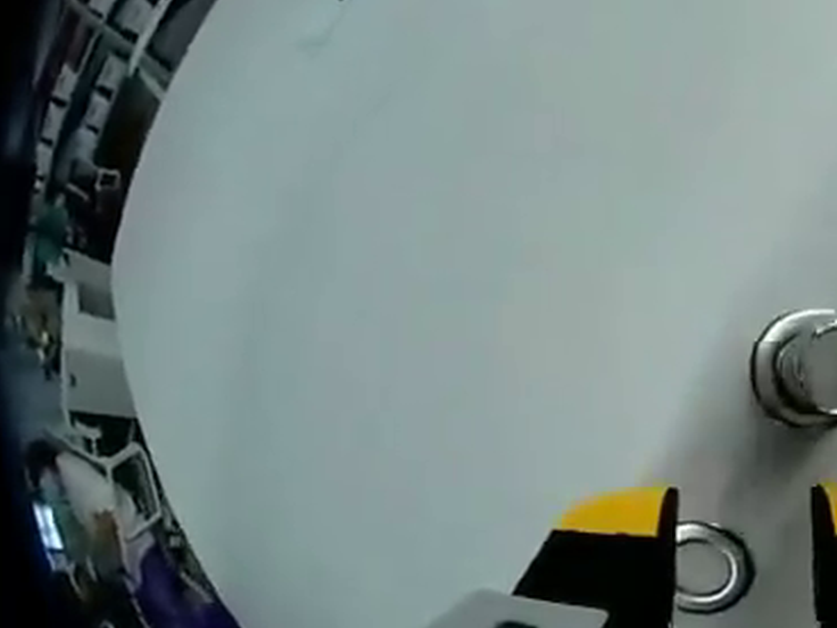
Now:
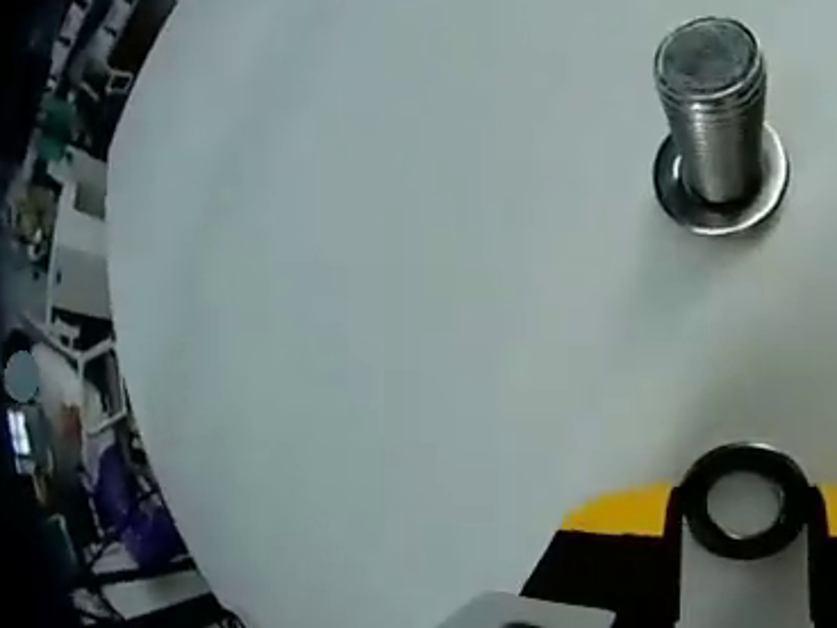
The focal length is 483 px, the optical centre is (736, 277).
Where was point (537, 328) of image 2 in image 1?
hidden
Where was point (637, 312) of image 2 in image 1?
[744, 487]
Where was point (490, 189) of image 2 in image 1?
[575, 384]
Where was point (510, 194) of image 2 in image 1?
[598, 388]
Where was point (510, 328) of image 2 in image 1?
hidden
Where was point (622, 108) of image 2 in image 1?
[693, 294]
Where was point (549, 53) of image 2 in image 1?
[601, 232]
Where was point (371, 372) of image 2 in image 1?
[486, 551]
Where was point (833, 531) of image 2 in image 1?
on the gripper
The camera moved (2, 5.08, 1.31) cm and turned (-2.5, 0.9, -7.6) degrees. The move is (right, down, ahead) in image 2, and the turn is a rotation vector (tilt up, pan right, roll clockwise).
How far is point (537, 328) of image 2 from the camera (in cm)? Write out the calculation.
Match in image 1: hidden, so can't triangulate
Depth by eye ~ 13.5 cm
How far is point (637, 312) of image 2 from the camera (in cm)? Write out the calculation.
Match in image 1: (744, 487)
Lens distortion: too large to triangulate
Depth by eye ~ 13.5 cm
